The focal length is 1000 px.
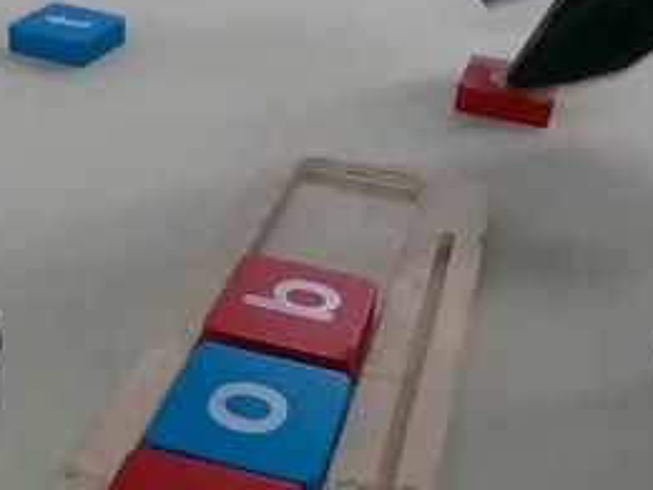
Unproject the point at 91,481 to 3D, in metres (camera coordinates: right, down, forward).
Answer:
(-0.040, 0.041, 0.167)

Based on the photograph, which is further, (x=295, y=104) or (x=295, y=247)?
(x=295, y=104)

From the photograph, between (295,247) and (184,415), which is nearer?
(184,415)

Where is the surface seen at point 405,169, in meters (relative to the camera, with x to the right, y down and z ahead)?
(0.024, -0.023, 0.306)

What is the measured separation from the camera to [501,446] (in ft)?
0.68

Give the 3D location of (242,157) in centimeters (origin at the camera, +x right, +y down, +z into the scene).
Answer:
(-2.6, -2.7, 30.5)

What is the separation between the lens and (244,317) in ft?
0.67

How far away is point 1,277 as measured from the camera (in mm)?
236

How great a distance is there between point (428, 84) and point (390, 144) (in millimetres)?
53

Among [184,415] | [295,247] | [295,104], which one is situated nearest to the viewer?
[184,415]

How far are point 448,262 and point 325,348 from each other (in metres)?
0.06

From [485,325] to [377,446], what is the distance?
0.07m

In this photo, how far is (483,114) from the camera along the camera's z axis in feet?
1.13

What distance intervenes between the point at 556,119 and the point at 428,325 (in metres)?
0.15

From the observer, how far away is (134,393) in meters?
0.19

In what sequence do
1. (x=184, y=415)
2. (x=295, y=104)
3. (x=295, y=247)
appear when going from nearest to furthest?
(x=184, y=415) → (x=295, y=247) → (x=295, y=104)

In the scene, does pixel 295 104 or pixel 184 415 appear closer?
pixel 184 415

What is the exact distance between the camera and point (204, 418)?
176mm

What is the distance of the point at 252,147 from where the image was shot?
1.024 feet

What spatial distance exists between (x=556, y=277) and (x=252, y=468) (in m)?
0.13

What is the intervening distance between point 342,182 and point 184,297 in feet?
0.25

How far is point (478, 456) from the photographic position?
0.20 metres

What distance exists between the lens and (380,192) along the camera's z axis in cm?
27.8
